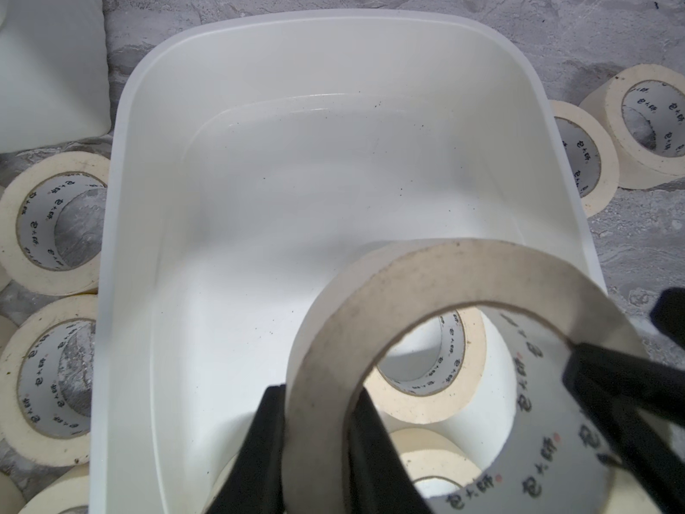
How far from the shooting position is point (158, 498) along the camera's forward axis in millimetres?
203

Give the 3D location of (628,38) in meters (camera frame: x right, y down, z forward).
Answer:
(0.344, -0.248, 0.369)

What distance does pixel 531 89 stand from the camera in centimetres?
23.3

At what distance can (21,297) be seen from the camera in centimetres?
24.0

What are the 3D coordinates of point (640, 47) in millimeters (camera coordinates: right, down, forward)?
(356, -237, 368)

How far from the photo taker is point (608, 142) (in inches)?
11.70

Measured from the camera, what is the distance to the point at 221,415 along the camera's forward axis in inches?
9.81

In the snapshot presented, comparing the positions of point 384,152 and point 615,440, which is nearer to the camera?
point 615,440

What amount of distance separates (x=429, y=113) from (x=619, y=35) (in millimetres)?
274

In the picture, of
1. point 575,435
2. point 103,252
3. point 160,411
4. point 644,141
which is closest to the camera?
point 575,435

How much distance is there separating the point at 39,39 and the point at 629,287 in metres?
0.54

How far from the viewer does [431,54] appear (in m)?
0.26

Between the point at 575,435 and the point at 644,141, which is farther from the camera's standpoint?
the point at 644,141

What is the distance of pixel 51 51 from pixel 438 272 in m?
0.30

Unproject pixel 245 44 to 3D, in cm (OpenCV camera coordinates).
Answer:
(-8.0, -16.5, 22.4)

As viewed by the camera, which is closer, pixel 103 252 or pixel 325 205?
pixel 103 252

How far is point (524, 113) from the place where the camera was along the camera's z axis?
241 mm

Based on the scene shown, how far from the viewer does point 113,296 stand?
0.17m

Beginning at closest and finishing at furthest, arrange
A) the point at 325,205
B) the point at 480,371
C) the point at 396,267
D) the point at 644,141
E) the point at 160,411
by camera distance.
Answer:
the point at 396,267, the point at 160,411, the point at 480,371, the point at 325,205, the point at 644,141

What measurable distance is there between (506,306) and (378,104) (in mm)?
277

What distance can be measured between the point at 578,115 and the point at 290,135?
0.943 ft

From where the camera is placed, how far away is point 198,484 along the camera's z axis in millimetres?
239

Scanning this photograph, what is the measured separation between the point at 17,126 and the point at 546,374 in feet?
1.28
